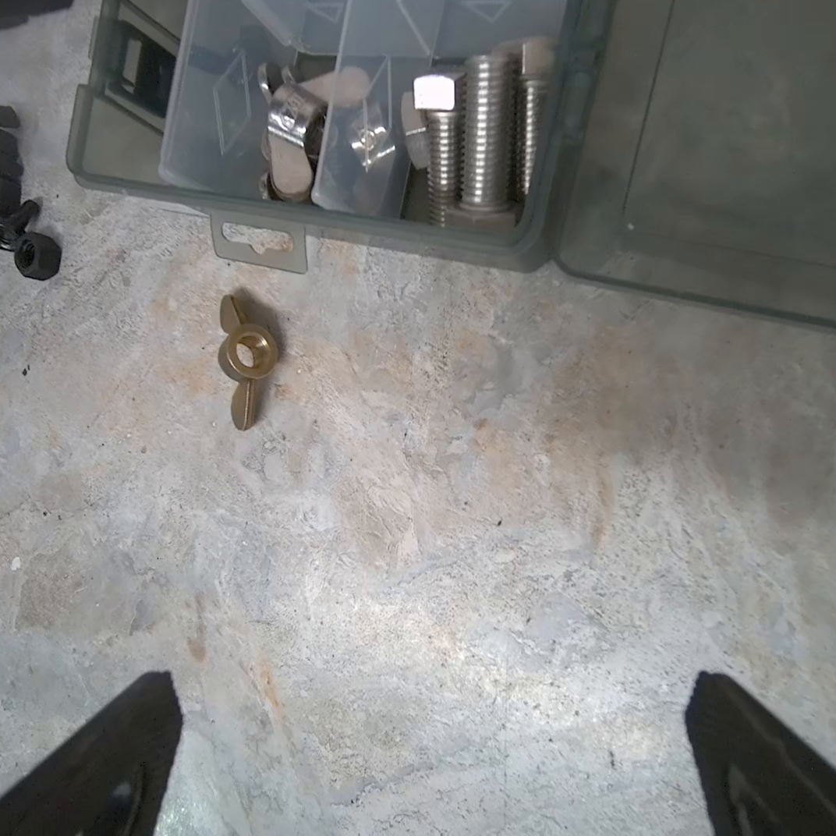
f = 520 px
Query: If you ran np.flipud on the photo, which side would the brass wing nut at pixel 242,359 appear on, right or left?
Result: Left.
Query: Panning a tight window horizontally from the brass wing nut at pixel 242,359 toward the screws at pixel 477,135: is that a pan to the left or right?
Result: Right.
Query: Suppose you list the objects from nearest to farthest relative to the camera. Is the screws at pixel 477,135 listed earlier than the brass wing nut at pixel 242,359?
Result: Yes.
